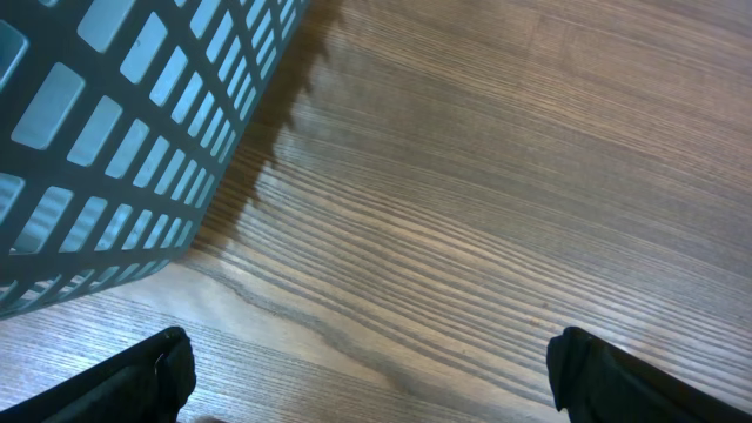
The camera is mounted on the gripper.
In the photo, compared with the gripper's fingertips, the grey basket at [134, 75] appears higher.
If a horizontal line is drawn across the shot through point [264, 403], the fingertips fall above it.
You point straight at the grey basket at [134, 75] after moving 4 in to the left and 2 in up.
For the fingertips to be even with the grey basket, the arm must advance 3 in.
